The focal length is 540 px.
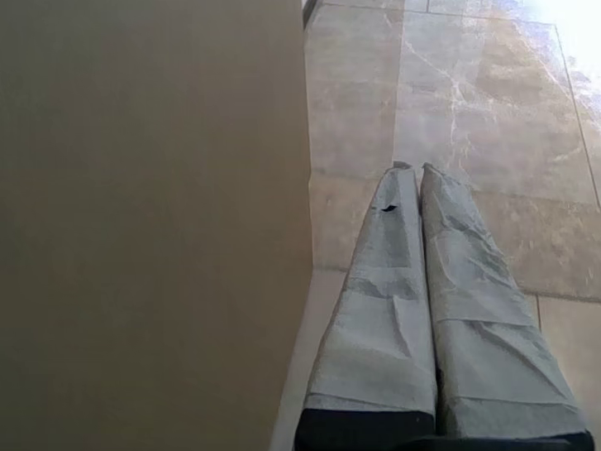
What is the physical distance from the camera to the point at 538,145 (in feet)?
3.99

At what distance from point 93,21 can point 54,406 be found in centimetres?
19.1

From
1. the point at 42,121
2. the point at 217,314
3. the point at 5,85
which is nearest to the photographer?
the point at 5,85

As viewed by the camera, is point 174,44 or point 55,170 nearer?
point 55,170

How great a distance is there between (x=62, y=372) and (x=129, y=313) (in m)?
0.06

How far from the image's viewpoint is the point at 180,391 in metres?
0.44

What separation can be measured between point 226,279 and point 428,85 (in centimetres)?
106.2

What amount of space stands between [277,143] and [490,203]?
2.034 ft

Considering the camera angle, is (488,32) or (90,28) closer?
(90,28)

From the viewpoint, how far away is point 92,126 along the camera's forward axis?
285 mm

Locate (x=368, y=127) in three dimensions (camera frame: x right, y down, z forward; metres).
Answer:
(0.165, -0.236, 1.289)

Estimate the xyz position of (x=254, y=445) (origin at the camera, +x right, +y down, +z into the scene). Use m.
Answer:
(-0.057, 0.280, 0.701)

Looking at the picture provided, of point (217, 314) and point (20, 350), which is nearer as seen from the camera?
point (20, 350)

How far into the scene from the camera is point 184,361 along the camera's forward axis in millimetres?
442

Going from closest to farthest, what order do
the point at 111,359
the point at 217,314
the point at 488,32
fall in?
the point at 111,359, the point at 217,314, the point at 488,32

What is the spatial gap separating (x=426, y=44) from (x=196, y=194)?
1319mm

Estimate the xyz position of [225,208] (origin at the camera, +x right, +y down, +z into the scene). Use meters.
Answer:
(-0.067, -0.015, 0.498)

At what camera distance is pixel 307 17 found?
66.13 inches

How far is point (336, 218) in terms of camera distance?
1.09 meters

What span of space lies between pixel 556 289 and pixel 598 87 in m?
0.74

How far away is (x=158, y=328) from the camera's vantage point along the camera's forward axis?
15.27 inches

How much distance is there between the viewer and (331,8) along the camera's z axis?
5.631ft

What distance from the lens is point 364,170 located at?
1181 millimetres
